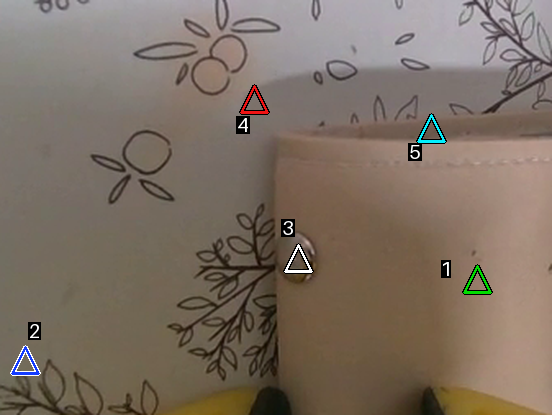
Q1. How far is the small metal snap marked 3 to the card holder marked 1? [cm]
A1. 2.7 cm.

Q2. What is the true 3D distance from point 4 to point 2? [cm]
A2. 4.3 cm.

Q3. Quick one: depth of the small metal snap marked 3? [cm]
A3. 8.4 cm.

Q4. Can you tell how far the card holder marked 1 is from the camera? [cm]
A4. 9.0 cm.

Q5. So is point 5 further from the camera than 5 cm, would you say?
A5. Yep.

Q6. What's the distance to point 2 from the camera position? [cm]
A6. 7.9 cm.

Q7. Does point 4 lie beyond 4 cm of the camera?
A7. Yep.

